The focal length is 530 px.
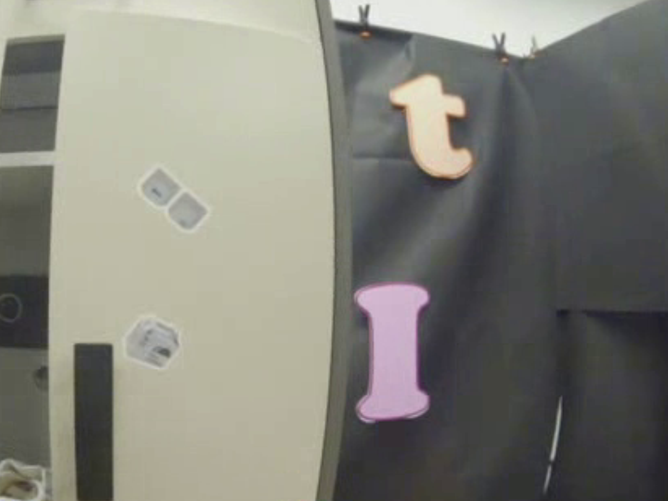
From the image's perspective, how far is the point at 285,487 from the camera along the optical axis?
0.432m

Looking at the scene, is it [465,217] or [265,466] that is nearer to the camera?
[265,466]

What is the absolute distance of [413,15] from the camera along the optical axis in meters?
1.242

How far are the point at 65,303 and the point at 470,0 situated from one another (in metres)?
1.467

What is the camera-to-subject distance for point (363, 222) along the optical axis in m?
1.079

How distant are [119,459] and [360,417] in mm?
711

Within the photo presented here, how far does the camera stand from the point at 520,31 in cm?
135.8

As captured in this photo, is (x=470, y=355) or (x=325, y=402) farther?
(x=470, y=355)

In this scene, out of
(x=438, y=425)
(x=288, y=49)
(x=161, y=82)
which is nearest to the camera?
(x=161, y=82)

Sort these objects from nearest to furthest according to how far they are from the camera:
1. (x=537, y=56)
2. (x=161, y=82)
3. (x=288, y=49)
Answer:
(x=161, y=82), (x=288, y=49), (x=537, y=56)

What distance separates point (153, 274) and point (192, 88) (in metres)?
0.183

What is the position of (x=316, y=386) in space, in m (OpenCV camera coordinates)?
(-0.012, 0.136, 0.454)

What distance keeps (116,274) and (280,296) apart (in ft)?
0.464

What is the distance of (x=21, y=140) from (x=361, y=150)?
0.683 metres

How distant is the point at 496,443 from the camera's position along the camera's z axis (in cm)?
108.1

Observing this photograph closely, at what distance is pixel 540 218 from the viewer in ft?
3.957

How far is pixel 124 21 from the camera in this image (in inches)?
15.25

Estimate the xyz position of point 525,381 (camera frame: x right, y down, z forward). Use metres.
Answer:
(0.465, 0.312, 1.124)

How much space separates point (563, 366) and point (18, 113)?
49.22 inches

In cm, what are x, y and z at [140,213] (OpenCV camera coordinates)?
(-14.4, -3.3, 37.5)

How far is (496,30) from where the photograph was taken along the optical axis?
1.325m

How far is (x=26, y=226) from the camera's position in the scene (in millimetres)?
646
